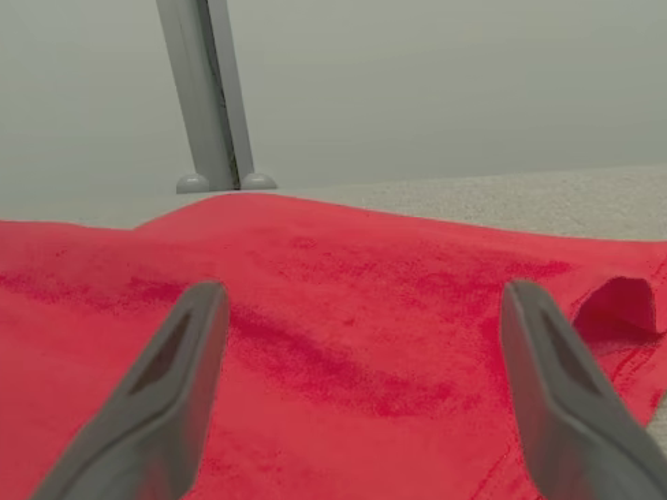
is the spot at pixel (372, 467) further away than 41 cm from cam no
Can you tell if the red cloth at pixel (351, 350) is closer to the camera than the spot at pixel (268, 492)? no
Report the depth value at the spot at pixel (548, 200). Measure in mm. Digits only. 364
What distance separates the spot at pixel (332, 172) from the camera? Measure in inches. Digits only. 28.4
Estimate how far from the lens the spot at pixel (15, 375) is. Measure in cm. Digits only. 23.3
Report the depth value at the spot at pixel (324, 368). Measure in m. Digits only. 0.235
